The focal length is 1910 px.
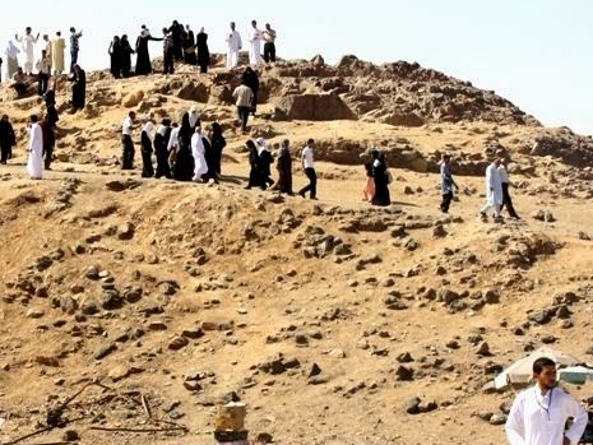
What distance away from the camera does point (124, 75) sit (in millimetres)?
50180

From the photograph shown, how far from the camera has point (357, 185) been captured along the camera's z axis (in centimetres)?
4111

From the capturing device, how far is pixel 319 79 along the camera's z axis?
50.4 m

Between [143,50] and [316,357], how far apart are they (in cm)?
2020

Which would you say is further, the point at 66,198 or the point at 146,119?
the point at 146,119

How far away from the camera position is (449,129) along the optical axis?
48000 mm

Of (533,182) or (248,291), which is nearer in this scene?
(248,291)

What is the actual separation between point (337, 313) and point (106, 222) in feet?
19.9

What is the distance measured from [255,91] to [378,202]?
9.82 m

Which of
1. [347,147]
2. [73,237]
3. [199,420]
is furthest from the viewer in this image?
[347,147]

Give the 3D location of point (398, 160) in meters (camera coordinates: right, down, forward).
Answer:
(2.29, -1.41, 43.32)

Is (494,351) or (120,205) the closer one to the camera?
(494,351)

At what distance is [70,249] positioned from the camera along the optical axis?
119 feet

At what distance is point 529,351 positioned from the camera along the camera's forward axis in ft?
101

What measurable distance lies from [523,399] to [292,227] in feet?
73.3

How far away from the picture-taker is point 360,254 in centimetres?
3520

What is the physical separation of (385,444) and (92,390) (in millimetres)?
6081

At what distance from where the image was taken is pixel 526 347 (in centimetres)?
3110

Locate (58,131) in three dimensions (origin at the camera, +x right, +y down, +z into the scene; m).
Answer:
(-5.73, -2.18, 45.78)

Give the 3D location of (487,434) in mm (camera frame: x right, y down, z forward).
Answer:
(2814, 3120, 28478)

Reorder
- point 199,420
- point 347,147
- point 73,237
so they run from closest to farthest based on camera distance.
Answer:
point 199,420
point 73,237
point 347,147

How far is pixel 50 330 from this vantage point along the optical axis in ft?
113

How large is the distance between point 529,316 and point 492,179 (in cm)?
512
